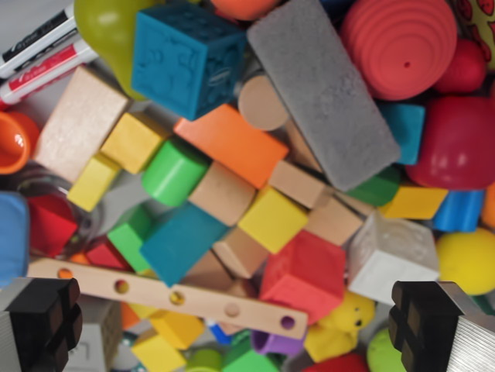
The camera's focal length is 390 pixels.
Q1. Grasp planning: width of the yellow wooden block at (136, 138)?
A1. about 3.6 centimetres

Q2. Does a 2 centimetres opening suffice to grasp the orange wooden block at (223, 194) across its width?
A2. no

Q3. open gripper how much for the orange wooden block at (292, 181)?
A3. about 2.5 centimetres

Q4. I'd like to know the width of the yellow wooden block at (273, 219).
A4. about 4.4 centimetres

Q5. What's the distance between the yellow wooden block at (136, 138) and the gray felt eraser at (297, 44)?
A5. about 14.6 centimetres

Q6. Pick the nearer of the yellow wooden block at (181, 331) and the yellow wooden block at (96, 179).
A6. the yellow wooden block at (96, 179)

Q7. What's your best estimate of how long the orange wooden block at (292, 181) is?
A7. about 4.4 centimetres

